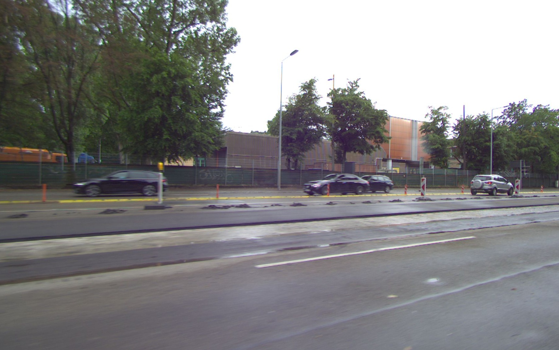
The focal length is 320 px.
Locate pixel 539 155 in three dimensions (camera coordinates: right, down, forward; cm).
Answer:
(4267, -303, 5147)

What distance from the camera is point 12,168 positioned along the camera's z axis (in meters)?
20.9

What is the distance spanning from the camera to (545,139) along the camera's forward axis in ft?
164

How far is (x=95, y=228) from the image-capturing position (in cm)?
750

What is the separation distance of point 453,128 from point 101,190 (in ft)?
155

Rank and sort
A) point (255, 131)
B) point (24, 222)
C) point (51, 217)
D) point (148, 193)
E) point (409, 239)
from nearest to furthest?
point (409, 239) < point (24, 222) < point (51, 217) < point (148, 193) < point (255, 131)

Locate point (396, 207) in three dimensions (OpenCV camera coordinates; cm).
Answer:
(468, 126, 1272)

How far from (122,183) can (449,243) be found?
16.2 metres

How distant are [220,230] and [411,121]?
6800cm

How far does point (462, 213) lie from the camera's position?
12021 mm

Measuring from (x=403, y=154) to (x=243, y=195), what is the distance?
57274mm

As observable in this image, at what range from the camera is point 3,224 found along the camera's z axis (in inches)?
299

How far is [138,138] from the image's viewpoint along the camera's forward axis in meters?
25.2

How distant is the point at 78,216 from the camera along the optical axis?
28.7 feet

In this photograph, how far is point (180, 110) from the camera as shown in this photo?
23381mm

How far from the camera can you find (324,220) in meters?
9.82

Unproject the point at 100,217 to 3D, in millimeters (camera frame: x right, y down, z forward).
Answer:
(-4809, 1089, 8837)

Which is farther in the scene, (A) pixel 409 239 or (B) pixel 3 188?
(B) pixel 3 188

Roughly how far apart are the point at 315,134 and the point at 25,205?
2383 cm

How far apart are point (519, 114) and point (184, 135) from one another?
53001 mm

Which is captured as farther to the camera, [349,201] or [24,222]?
[349,201]

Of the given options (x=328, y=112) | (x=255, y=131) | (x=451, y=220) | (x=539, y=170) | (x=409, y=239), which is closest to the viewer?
(x=409, y=239)

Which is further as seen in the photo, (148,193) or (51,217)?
(148,193)
